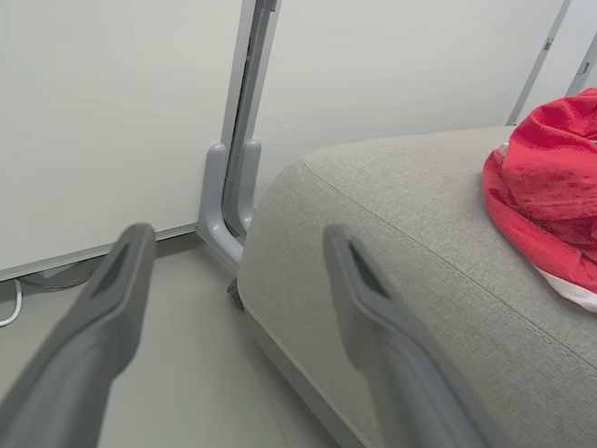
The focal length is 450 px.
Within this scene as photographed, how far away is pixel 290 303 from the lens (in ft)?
1.763

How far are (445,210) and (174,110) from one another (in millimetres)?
431

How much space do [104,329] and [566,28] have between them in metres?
1.627

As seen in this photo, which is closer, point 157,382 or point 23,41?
point 23,41

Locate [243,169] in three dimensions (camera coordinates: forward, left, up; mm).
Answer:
(832, 104, 103)

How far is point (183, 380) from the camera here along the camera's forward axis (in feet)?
2.066

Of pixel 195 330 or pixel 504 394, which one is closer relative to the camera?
pixel 504 394

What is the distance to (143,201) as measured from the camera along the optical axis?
72.1 centimetres

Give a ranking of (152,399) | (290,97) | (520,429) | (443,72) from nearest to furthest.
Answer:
(520,429)
(152,399)
(290,97)
(443,72)

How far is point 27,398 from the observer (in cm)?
6.1

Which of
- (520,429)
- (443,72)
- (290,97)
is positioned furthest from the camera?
(443,72)

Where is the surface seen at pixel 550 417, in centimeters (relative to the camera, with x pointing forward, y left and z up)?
(33.6, -17.9, -13.7)

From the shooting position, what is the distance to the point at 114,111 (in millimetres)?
605

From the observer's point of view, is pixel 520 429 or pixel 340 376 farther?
pixel 340 376

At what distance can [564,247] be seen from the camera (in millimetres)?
387

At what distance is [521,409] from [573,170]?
198 mm

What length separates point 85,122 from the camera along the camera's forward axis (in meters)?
0.584

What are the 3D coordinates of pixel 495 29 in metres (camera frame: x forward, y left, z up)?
(1.162, -0.500, 0.497)

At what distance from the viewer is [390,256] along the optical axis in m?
0.434

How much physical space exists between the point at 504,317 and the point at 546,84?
4.388 ft

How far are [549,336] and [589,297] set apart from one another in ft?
0.134

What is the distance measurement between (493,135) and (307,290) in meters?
0.411

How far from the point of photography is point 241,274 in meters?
0.622
